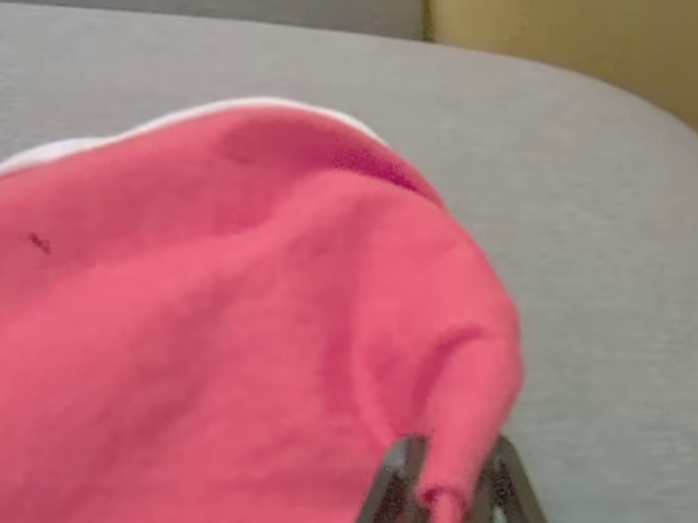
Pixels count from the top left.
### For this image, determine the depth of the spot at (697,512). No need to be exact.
176 mm

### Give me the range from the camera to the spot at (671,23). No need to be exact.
383 mm

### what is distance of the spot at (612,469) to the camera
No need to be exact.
181 mm

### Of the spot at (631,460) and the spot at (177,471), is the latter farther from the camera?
no

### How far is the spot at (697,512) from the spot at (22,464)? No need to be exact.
145 mm

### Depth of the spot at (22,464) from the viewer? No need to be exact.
150 mm

